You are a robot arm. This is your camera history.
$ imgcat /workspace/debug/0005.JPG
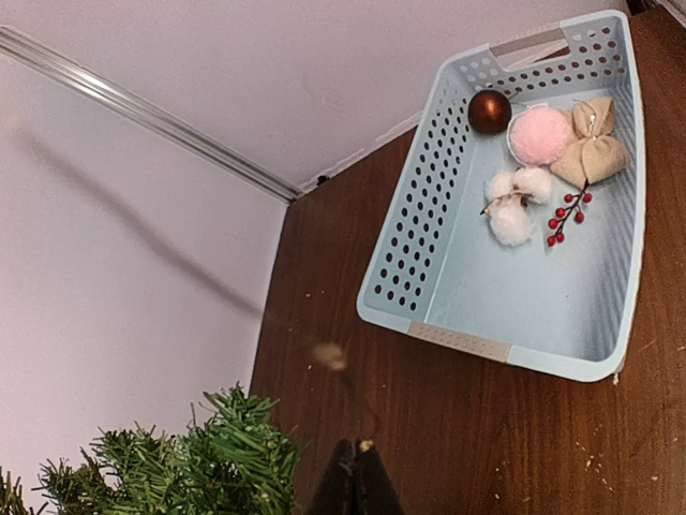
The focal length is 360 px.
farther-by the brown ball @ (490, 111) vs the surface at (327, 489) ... 26.8 cm.
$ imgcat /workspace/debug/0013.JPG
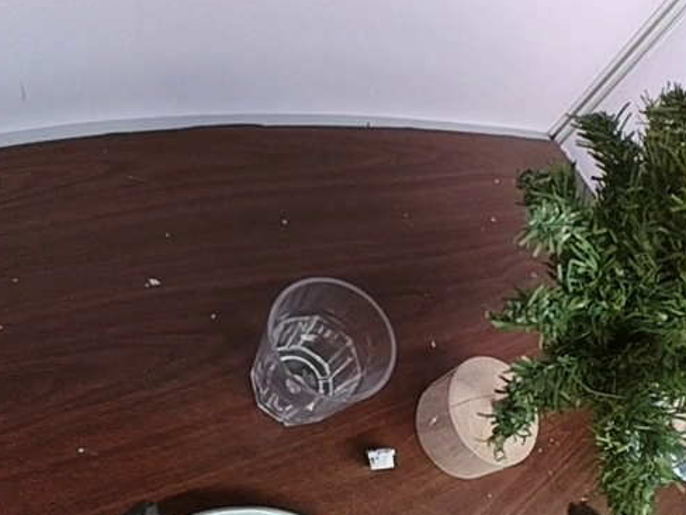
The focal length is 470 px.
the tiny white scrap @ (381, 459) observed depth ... 31.7 cm.
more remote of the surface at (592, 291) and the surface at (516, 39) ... The surface at (516, 39).
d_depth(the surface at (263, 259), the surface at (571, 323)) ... 18.9 cm.
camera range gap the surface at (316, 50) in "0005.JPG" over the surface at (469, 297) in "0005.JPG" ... 14.0 cm.
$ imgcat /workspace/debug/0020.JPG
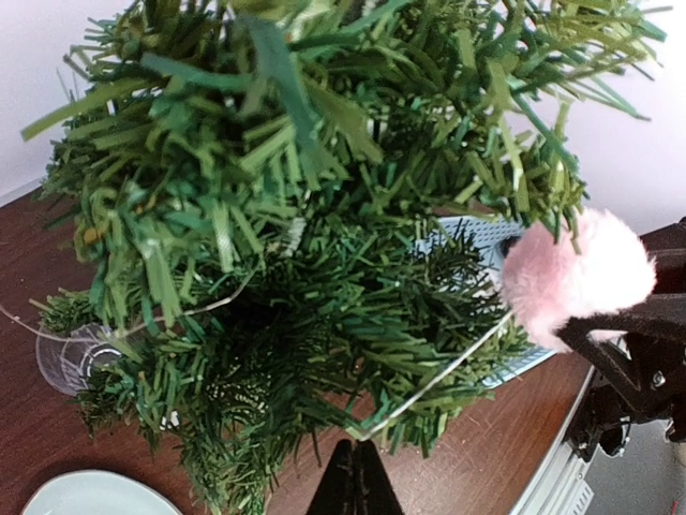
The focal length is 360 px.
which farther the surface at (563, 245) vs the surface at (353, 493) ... The surface at (563, 245).
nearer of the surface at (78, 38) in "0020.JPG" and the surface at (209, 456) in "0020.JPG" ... The surface at (209, 456) in "0020.JPG".
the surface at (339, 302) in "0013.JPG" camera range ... 31.9 cm.
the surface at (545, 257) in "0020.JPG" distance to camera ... 11.0 cm.
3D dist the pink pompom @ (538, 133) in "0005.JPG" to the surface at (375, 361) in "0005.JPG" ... 27.8 cm.
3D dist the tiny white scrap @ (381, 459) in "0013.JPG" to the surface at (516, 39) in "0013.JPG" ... 58.1 cm.
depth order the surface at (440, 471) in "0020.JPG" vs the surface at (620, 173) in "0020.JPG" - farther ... The surface at (620, 173) in "0020.JPG".
